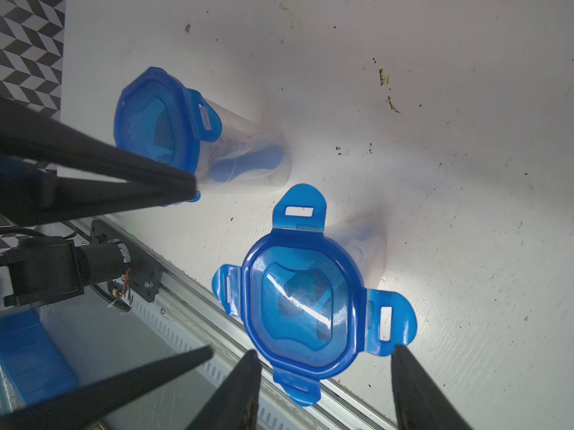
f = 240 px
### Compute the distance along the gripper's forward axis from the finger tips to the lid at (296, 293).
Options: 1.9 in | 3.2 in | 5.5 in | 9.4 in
1.9 in

